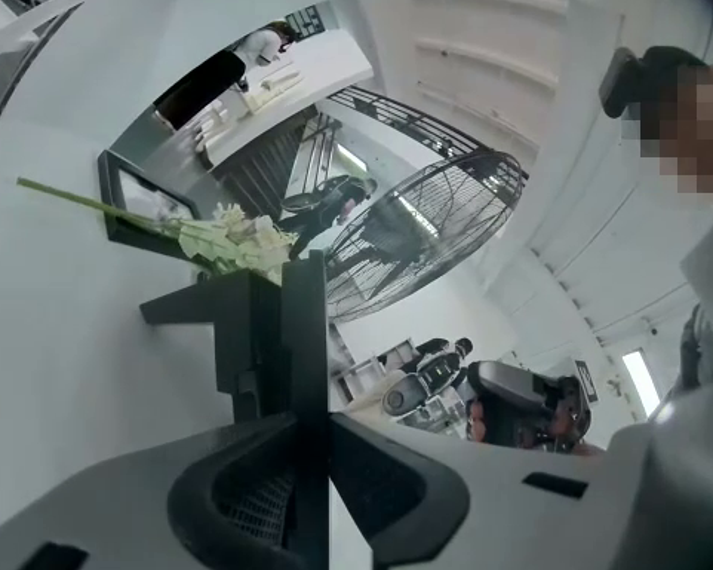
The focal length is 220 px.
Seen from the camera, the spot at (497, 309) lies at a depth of 3238 mm.
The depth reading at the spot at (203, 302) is 106 mm.
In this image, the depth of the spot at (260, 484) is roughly 61 mm.
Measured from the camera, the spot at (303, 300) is 100 mm away.
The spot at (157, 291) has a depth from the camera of 140 mm.
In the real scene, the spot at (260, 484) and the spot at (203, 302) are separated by 96 mm, point to point.
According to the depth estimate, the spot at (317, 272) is 103 mm from the camera.
